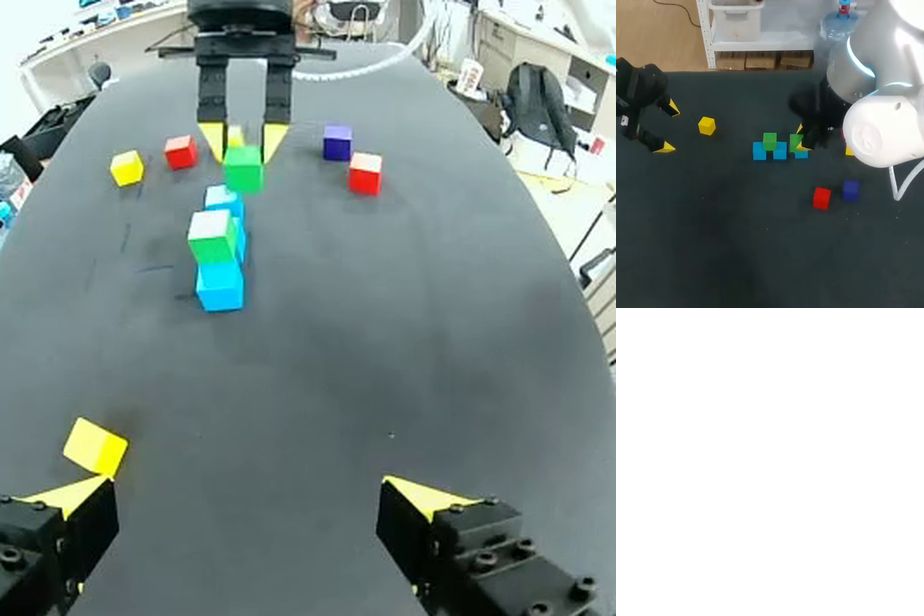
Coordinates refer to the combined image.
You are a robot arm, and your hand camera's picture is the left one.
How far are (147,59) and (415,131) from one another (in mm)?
3158

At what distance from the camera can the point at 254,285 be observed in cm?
29.9

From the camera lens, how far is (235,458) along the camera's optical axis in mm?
223

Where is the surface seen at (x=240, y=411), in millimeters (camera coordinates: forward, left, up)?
(241, 46, -72)

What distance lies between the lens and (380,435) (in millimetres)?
231

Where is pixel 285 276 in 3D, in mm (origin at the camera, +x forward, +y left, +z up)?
(303, 18, 26)

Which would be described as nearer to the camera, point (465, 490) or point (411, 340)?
point (465, 490)

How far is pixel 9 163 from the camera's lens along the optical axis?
138.6 centimetres

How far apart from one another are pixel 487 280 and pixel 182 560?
1.072ft

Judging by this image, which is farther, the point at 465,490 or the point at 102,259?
the point at 102,259

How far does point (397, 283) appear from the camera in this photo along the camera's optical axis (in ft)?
0.974

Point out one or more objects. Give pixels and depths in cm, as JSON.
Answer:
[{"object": "yellow cube", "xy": [93, 447], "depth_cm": 19.5}]

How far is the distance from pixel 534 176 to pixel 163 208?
1.965 metres

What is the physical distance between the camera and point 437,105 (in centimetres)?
48.3

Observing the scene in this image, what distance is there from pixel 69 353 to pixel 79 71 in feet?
11.333

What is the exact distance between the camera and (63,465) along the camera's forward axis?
8.44 inches

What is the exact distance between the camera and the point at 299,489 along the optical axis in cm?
21.2

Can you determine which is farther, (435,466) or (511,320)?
(511,320)
